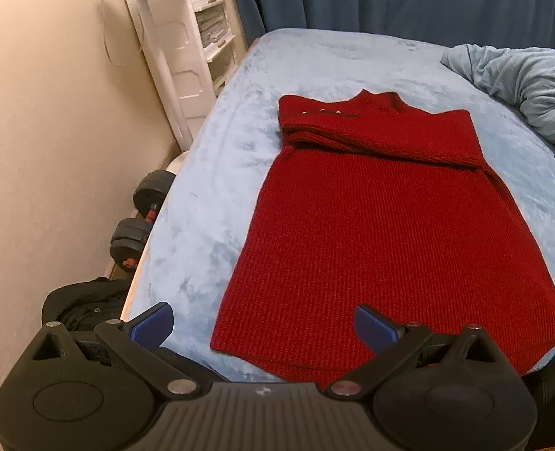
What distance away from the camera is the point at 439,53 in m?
0.959

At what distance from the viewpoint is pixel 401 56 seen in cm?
89.9

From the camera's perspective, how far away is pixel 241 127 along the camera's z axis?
57.2 centimetres

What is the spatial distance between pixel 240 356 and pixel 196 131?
113.9cm

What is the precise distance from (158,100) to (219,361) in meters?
1.143

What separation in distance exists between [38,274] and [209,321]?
1.872ft

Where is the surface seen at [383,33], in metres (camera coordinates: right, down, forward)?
(0.554, -0.999, 1.118)

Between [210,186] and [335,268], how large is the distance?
256 mm

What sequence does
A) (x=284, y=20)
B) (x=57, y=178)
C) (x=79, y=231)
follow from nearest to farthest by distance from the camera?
(x=57, y=178)
(x=79, y=231)
(x=284, y=20)

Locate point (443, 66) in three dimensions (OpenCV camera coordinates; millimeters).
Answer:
(692, -664, 865)

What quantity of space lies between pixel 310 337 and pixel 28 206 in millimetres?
702

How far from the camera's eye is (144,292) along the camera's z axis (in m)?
0.340

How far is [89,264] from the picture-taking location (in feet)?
2.352

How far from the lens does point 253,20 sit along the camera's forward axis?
114.4 cm

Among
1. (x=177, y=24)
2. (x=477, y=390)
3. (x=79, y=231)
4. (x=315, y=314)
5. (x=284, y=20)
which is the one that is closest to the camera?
(x=477, y=390)

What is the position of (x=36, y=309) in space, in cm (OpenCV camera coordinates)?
(-61.6, 20.7, 49.0)

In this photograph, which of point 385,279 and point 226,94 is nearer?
point 385,279

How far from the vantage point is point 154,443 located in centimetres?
3.7

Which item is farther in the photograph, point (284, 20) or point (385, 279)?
point (284, 20)

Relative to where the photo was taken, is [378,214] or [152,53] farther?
[152,53]

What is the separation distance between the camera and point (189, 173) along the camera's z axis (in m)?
0.499

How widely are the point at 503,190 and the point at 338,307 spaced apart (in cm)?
40.7

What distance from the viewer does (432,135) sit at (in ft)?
1.581
